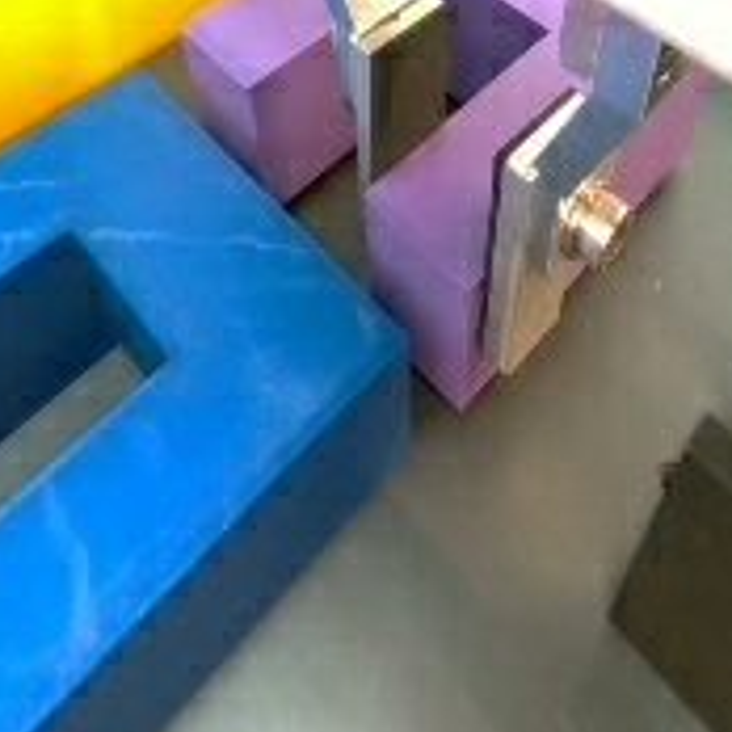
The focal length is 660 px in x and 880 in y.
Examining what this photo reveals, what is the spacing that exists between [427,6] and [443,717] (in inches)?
4.41

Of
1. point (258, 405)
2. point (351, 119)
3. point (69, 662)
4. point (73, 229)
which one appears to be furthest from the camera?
point (351, 119)

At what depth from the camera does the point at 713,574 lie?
0.10 m

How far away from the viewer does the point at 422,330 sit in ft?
0.52

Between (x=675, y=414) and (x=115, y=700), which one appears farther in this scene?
(x=675, y=414)

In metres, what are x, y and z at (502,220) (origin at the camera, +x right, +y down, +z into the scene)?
(0.027, -0.021, 0.127)

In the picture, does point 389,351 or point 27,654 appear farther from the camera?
point 389,351

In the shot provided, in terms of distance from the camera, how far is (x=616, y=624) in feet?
0.42

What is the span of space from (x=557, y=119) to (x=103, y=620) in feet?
0.34

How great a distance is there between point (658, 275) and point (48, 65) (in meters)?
0.19

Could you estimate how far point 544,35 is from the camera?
0.19 m

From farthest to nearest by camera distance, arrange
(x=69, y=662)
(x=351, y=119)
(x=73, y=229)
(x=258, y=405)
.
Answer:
(x=351, y=119), (x=73, y=229), (x=258, y=405), (x=69, y=662)

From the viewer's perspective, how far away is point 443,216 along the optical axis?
14.9cm

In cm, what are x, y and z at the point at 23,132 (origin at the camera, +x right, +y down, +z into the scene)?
(-10.8, -5.5, 21.7)

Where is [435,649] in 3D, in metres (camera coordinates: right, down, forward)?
(0.014, 0.043, 0.129)

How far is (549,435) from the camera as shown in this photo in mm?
151

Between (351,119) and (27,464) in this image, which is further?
(351,119)

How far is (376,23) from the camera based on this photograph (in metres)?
0.14

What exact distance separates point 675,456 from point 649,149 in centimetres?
6.6

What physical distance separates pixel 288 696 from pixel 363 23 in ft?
0.34

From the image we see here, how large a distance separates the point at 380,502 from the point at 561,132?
0.07 m

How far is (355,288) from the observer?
13.5 centimetres

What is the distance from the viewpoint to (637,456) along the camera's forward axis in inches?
5.78
